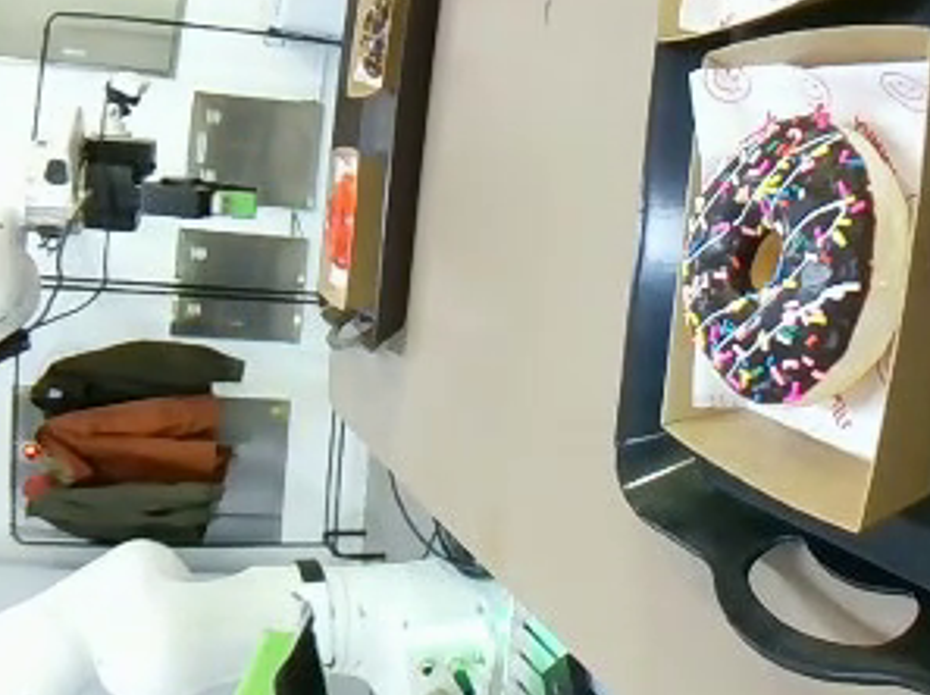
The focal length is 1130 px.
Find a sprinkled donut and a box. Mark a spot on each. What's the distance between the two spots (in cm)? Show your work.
Sprinkled donut: pixel (806, 195), depth ≈ 34.1 cm
Box: pixel (818, 480), depth ≈ 34.7 cm
Difference in the image plane ≈ 8.8 cm
Depth difference = 34.7 - 34.1 = 0.6 cm
Distance = sqrt(difference in the image plane^2 + depth difference^2) = sqrt(8.8^2 + 0.6^2) = 8.8 cm
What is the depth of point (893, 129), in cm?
31.6
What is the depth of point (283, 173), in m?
4.262
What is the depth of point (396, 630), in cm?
106.1
